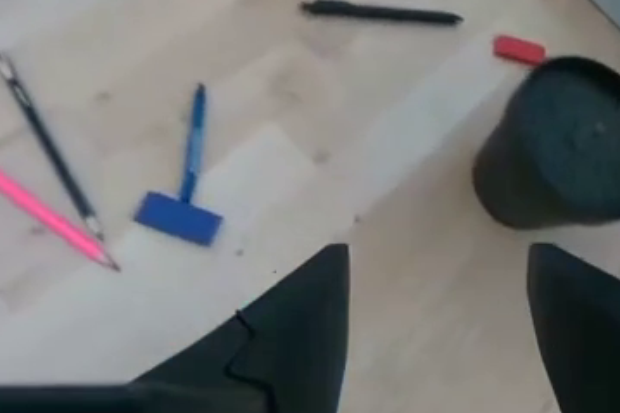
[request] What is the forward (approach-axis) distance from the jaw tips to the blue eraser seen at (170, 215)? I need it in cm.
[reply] It's 22.6 cm.
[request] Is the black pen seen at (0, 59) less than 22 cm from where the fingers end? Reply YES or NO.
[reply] NO.
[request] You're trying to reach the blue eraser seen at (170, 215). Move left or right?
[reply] Going by the photo, left.
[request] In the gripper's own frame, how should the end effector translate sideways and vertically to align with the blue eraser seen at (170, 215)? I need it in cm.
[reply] Move the gripper 15.1 cm left and 8.9 cm down.
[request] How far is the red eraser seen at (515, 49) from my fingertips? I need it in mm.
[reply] Something like 434 mm.
